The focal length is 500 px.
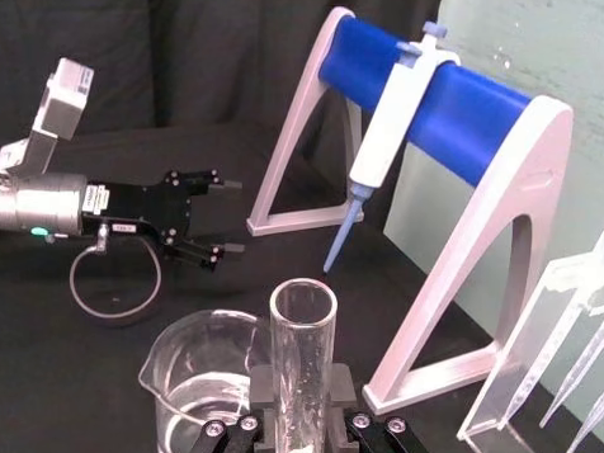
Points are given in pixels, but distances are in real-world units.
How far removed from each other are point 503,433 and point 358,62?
1.179 feet

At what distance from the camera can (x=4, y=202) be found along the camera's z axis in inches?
15.84

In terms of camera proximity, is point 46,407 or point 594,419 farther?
point 46,407

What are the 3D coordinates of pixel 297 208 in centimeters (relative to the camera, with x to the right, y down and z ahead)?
(-0.7, -2.5, 71.5)

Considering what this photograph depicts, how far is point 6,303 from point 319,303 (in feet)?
1.499

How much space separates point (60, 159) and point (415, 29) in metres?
0.631

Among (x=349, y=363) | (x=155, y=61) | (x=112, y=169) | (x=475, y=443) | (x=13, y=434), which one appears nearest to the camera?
(x=13, y=434)

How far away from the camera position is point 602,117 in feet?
2.313

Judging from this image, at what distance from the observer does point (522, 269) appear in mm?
421

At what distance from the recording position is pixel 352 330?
1.731 ft

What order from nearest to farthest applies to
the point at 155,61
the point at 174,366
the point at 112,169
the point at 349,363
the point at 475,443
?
the point at 174,366 → the point at 475,443 → the point at 349,363 → the point at 112,169 → the point at 155,61

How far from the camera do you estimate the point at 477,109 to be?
37.6 centimetres

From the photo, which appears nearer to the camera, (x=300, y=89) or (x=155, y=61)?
(x=300, y=89)

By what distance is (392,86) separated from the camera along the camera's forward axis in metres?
0.406

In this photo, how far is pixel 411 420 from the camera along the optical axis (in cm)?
44.2

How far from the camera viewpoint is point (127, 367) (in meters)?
0.439

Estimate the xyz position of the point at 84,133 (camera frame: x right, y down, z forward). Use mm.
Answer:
(-366, -156, 812)

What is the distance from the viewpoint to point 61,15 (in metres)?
0.699

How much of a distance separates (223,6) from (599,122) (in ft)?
1.900

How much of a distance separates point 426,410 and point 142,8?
672 millimetres

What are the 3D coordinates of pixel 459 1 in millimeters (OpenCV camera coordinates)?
(268, -383, 869)

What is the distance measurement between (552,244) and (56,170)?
0.765m

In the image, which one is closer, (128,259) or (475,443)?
(475,443)
